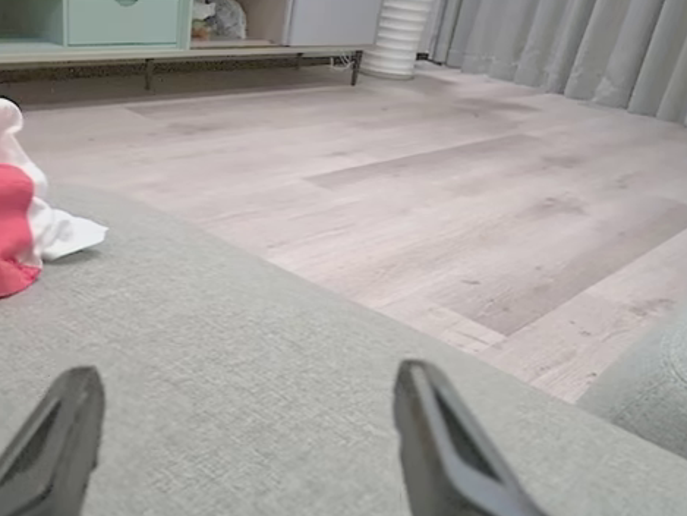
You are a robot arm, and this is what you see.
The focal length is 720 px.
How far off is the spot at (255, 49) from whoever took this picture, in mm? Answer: It's 2552 millimetres away.
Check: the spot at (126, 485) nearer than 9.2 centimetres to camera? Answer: Nope
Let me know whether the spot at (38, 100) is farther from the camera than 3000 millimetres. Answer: Nope
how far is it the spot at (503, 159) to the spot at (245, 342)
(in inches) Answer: Roughly 82.3 inches.
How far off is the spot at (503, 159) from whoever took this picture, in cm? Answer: Roughly 231.7 centimetres from the viewpoint.
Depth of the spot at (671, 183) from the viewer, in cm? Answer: Close to 237.4 centimetres.
